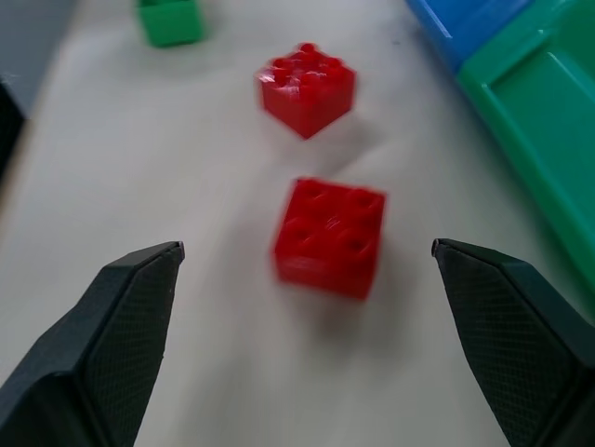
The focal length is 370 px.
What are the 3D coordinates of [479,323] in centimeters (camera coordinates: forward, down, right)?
(8.0, 2.2, 4.1)

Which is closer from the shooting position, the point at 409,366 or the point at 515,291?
the point at 515,291

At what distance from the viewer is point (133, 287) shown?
0.071 metres

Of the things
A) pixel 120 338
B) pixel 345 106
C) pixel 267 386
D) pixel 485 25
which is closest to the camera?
pixel 120 338

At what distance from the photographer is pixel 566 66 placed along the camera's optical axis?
0.113m

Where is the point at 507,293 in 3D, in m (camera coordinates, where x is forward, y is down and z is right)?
(0.071, 0.014, 0.042)

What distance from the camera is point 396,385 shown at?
0.107 metres

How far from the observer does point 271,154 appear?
163 millimetres

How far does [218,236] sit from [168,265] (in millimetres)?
47

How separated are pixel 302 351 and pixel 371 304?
0.027 metres

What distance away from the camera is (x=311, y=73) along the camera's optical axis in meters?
0.159

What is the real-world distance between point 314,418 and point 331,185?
7.1 centimetres

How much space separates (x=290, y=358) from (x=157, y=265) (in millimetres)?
53

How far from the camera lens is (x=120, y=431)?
64 millimetres

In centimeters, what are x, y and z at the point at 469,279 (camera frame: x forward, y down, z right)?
(8.5, 1.4, 4.1)

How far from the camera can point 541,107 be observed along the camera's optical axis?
0.383ft

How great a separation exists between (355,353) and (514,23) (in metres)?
0.124

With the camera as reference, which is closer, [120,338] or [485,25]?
[120,338]

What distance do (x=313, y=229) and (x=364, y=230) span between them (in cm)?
1.6

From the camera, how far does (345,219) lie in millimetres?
117

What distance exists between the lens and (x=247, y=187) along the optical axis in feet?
0.498

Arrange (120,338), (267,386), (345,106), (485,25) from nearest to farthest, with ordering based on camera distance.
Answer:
(120,338) < (267,386) < (485,25) < (345,106)

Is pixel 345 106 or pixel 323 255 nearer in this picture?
pixel 323 255
